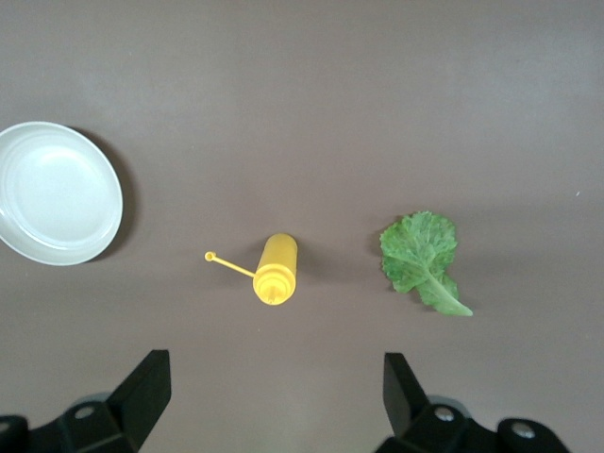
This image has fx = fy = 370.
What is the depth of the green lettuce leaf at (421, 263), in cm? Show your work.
Real span ≈ 13.6 cm
Opposite edges: (411, 214), (430, 305)
Span in pixels = √((430 - 411)² + (305 - 214)²) = 93 px
Distance from the camera = focal length · real span / span in pixels = 370 · 13.6 / 93 = 54.1 cm
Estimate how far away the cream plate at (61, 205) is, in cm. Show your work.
Real span ≈ 19.7 cm
Opposite edges: (61, 125), (61, 264)
Span in pixels = 264 - 125 = 139 px
Distance from the camera = focal length · real span / span in pixels = 370 · 19.7 / 139 = 52.4 cm
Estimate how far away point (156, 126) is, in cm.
49.8
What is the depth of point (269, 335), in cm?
57.3
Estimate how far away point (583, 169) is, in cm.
50.7
